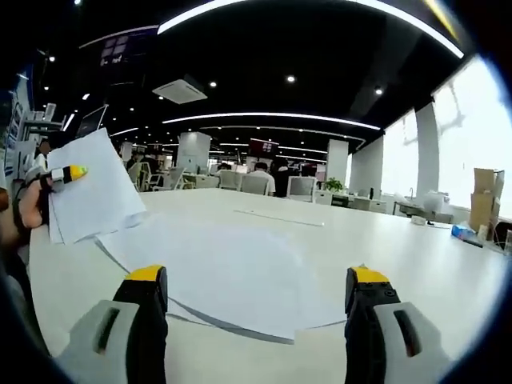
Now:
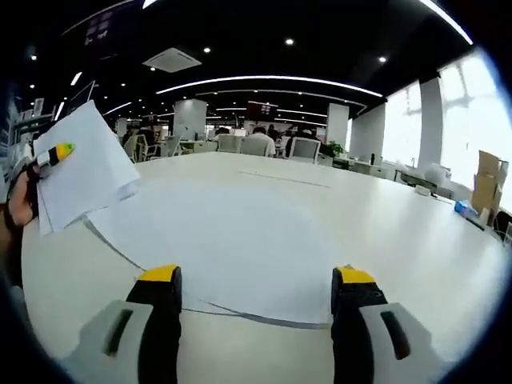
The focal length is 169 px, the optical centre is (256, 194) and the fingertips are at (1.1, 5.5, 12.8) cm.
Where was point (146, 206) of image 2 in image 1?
[154, 236]
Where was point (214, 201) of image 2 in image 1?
[215, 238]
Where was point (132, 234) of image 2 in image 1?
[141, 259]
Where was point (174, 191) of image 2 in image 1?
[178, 226]
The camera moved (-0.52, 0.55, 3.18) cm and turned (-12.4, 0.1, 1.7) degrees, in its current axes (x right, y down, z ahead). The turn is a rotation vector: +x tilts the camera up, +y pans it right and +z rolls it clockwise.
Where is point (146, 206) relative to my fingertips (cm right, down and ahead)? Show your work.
Same point in image 1: (154, 236)
Lens distortion: too large to triangulate
Depth by eye ≈ 22.4 cm
Right of the camera ≈ -17.1 cm
Down from the camera ≈ 1.8 cm
Offset = (right, down, depth) - fingertips = (-17.1, 1.8, 22.4) - (1.1, 5.5, 12.8) = (-18.2, -3.7, 9.6) cm
Between the fingers? no
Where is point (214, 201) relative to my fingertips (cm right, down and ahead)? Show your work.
Same point in image 1: (215, 238)
Lens distortion: small
Without the rotation = (215, 238) rotated by (12.4, -0.1, -1.7) degrees = (217, 202)
Parallax in x = 217 - 214 = 3 px, too small to triangulate
Depth by eye ≈ 27.9 cm
Right of the camera = (x - centre x) × depth / focal length = (214 - 256) × 27.9 / 169 = -6.9 cm
Down from the camera = (y - centre y) × depth / focal length = (201 - 194) × 27.9 / 169 = 1.2 cm
Offset = (right, down, depth) - fingertips = (-6.9, 1.2, 27.9) - (1.1, 5.5, 12.8) = (-8.0, -4.3, 15.1) cm
Between the fingers? no
